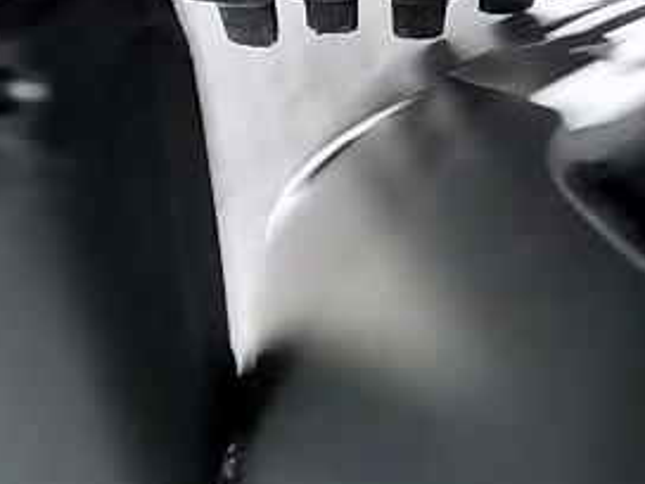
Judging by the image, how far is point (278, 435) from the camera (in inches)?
2.92

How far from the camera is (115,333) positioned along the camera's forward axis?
56 millimetres

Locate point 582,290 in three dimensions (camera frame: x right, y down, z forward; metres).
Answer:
(0.026, 0.005, 0.070)

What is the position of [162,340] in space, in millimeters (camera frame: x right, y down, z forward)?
(-13, 8, 60)

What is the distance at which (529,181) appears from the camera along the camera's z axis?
0.088m

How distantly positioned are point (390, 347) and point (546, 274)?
0.018 metres

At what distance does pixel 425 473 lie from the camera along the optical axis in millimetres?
65

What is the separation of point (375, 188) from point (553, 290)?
32 millimetres

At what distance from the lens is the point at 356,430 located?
0.070 metres

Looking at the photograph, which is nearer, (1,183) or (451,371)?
(1,183)

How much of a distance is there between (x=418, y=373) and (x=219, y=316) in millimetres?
20

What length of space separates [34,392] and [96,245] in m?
0.012

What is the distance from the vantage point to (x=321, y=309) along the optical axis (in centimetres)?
8.0

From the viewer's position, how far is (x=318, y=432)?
2.84 inches

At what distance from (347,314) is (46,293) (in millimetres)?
35

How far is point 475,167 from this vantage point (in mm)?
95

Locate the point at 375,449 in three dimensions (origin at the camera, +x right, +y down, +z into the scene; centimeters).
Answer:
(0.5, 1.9, 6.9)

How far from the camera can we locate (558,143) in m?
0.098

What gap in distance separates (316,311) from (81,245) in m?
0.034
